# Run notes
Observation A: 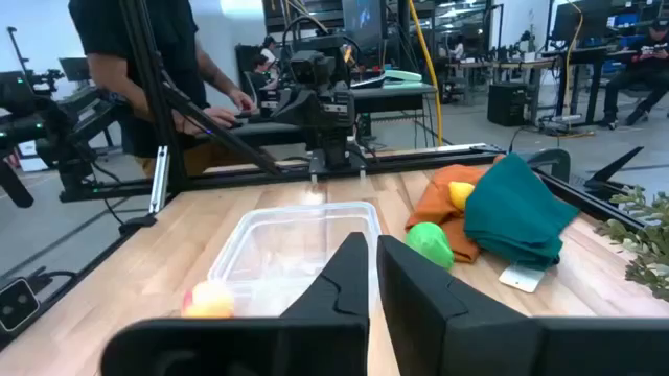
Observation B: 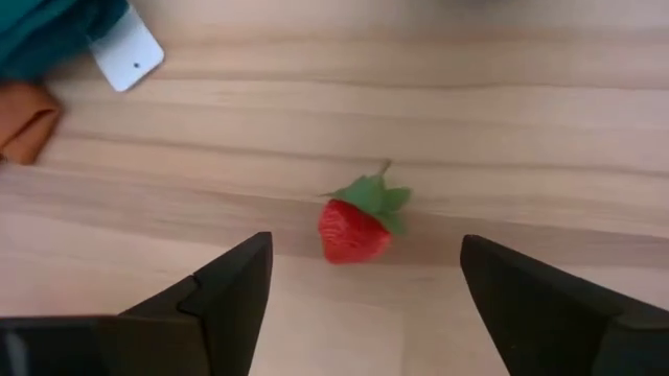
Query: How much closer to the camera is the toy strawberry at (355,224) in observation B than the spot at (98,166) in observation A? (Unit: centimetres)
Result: 66.3 centimeters.
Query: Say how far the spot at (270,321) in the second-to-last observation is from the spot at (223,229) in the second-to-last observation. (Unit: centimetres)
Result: Around 55.8 centimeters.
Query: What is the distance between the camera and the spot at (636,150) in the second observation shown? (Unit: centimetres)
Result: Around 15.0 centimeters.
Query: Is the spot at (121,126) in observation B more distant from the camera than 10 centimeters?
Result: Yep.
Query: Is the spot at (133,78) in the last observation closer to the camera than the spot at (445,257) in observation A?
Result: Yep.
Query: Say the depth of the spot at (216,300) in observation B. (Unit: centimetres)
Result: Around 6.5 centimeters.
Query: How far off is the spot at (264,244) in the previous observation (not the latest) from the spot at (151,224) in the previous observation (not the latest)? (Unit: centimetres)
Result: Around 27.8 centimeters.
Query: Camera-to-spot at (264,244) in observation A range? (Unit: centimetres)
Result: Around 45.5 centimeters.
